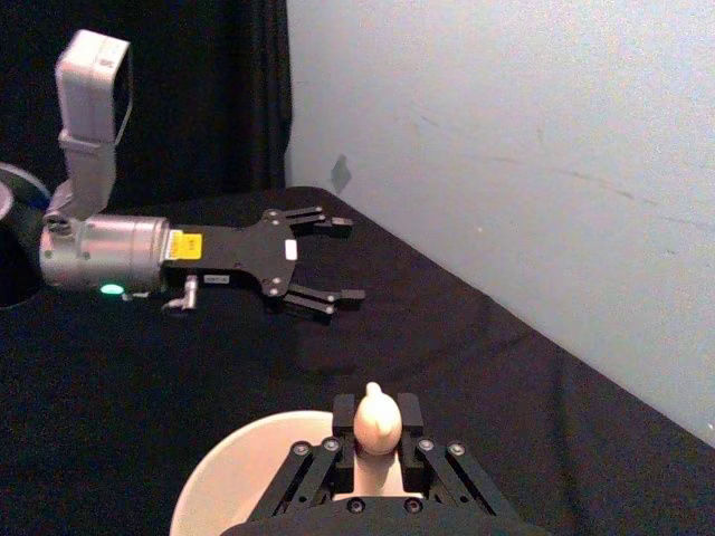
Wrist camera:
1. Between the point at column 693, row 95 and the point at column 219, row 68, which is nearer the lens?
A. the point at column 219, row 68
B. the point at column 693, row 95
B
2. When you look at this picture and think about how far things are from the camera, which would you say is nearer, the point at column 504, row 463 or the point at column 656, row 338?
A. the point at column 504, row 463
B. the point at column 656, row 338
A
3. At what distance from the camera does the point at column 647, row 322 appear?
A. 0.275 m
B. 0.399 m
C. 0.189 m
D. 0.580 m
B
4. Tell me the distance from the camera to the point at column 569, row 515.
A. 0.155 m
B. 0.613 m
C. 0.078 m
D. 0.308 m
D
5. What's the distance to the point at column 396, row 128 from the camera position?
A. 0.362 m
B. 0.643 m
B
6. So how far is the point at column 396, row 128 from the point at column 656, row 338?
A. 0.193 m
B. 0.423 m
C. 0.924 m
D. 0.088 m
B
7. how far apart the point at column 219, row 68 and the point at column 647, row 322
A. 0.461 m
B. 0.821 m
B
